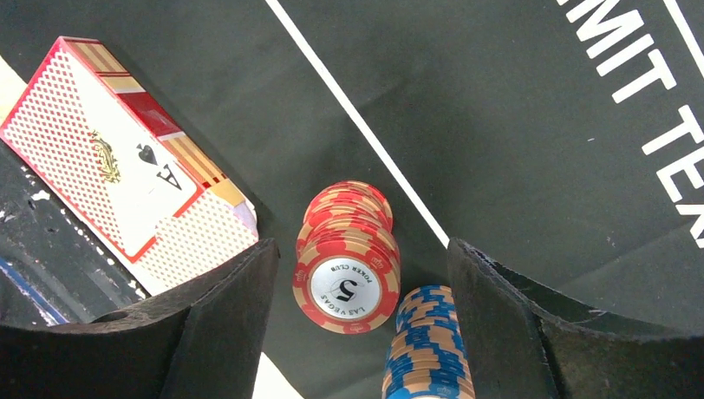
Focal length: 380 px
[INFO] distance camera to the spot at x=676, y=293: 173 mm.
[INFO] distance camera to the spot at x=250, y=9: 169 mm.
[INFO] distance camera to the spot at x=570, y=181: 167 mm.
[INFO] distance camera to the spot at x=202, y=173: 182 mm.
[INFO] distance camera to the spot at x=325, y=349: 220 mm.
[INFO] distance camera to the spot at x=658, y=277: 173 mm.
